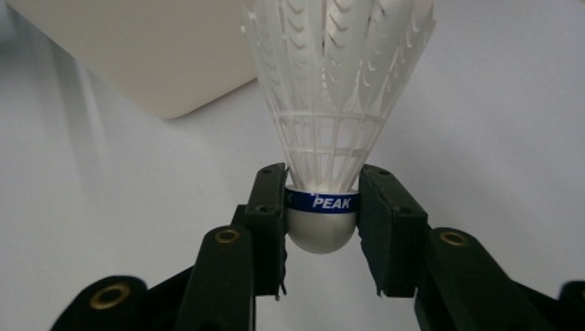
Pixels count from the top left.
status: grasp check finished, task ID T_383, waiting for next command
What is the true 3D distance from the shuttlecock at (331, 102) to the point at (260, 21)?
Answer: approximately 0.028 meters
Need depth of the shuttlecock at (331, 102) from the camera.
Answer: approximately 0.078 meters
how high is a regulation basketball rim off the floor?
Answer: A regulation basketball rim is 10 feet (about 3.05 m) above the floor.
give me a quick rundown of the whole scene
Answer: A black gripper is holding a white shuttlecock by its rounded base, which has a blue band reading PEAK. Behind it is a plain pale surface, and a beige object with a rounded corner shows at the upper left.
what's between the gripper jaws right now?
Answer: A white shuttlecock
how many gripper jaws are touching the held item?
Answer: Two jaws are touching it.
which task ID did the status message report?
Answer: The task ID is T_383.
